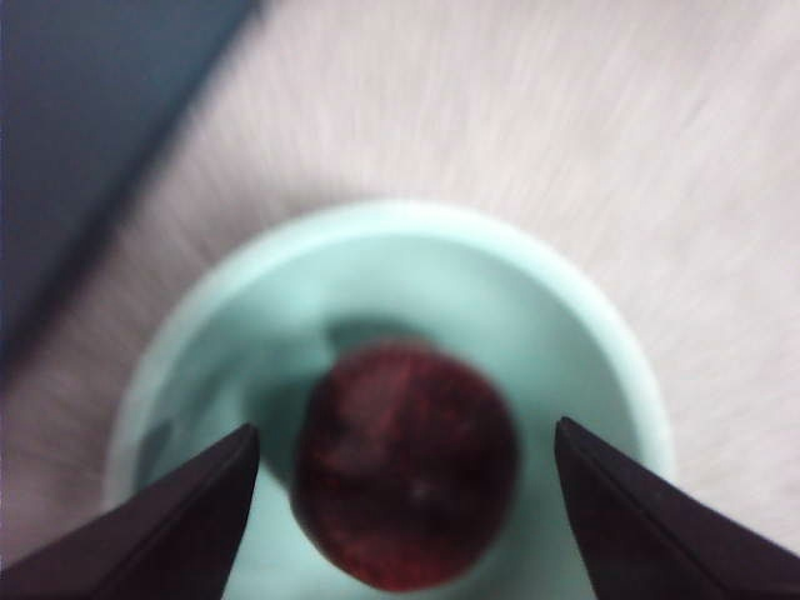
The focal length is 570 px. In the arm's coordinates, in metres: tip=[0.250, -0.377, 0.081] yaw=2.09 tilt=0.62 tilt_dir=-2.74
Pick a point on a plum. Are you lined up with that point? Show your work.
Plum: pixel (406, 461)
Spot straight below the gripper: (413, 437)
Gap right in the picture: about -0.002 m
Gap up in the picture: about -0.006 m
Picture right, in the arm's axes = (cos(yaw), sin(yaw)) = (cos(2.09), sin(2.09)) = (-0.496, 0.868)
Picture up, in the arm's axes = (-sin(yaw), cos(yaw)) = (-0.868, -0.496)
Move = gap right * picture right + gap up * picture up = -0.002 * (-0.496, 0.868) + (-0.006) * (-0.868, -0.496) = (0.006, 0.001) m
New position = tip + move = (0.250, -0.377) + (0.006, 0.001) = (0.256, -0.376) m
Length of the move = sqrt(0.006^2 + 0.001^2) = 0.006 m
Lined up (within 0.02 m)? 0.006 < 0.02, so yes
